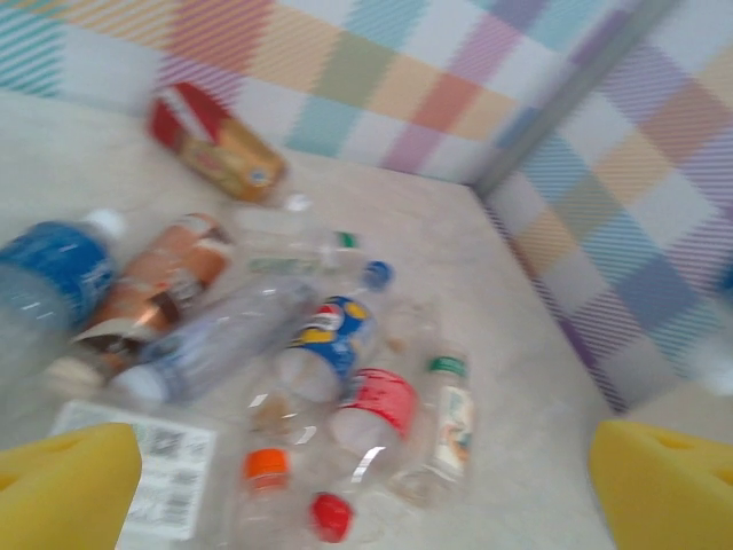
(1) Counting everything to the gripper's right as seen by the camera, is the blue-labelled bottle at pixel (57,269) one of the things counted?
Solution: no
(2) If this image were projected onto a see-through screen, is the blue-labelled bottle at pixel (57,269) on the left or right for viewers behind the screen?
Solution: right
